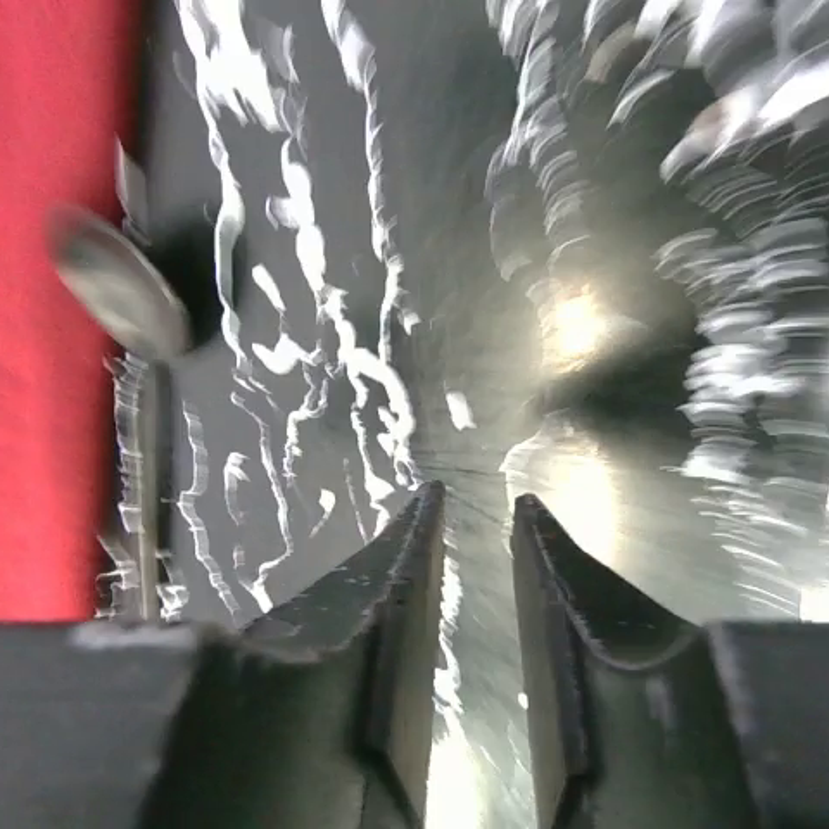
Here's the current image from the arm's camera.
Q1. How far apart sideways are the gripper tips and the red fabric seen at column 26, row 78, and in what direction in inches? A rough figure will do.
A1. Should be 6 in left.

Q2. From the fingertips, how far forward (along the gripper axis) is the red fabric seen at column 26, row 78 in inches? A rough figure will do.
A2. 6 in in the pointing direction.

